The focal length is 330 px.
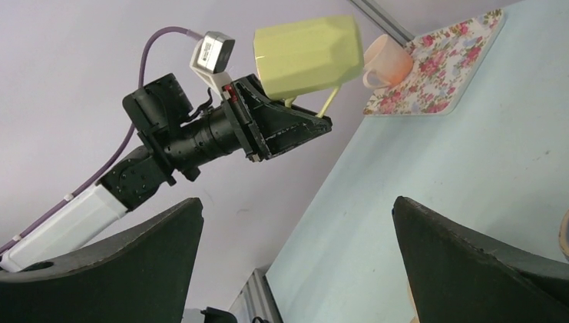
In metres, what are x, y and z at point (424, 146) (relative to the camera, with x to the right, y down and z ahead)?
(0.236, -0.025, 0.547)

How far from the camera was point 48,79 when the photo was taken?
0.710 metres

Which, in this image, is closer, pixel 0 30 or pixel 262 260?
pixel 0 30

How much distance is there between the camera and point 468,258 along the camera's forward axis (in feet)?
0.273

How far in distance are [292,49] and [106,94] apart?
0.563 m

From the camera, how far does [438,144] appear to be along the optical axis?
51.9 cm

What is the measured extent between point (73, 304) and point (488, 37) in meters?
0.666

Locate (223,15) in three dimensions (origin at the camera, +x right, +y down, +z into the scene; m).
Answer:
(-0.140, -0.335, 0.769)

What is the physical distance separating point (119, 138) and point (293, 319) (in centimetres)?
54.2

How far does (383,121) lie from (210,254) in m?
0.541

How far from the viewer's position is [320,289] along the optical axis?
584 mm

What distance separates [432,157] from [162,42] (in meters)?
0.615

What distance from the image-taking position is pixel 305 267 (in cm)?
67.2

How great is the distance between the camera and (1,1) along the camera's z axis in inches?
26.37

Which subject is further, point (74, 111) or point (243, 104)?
point (74, 111)

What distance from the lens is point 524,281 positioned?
0.062 metres

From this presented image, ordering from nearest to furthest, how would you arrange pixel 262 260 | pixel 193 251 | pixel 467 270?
pixel 467 270 < pixel 193 251 < pixel 262 260

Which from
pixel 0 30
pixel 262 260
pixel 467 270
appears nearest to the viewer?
pixel 467 270

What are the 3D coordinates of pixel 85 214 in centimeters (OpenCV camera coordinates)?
(-25.0, 6.7, 42.4)

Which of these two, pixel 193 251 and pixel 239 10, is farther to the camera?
pixel 239 10

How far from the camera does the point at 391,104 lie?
0.722 metres

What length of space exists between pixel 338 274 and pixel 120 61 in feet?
2.082

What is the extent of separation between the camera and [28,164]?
727 millimetres
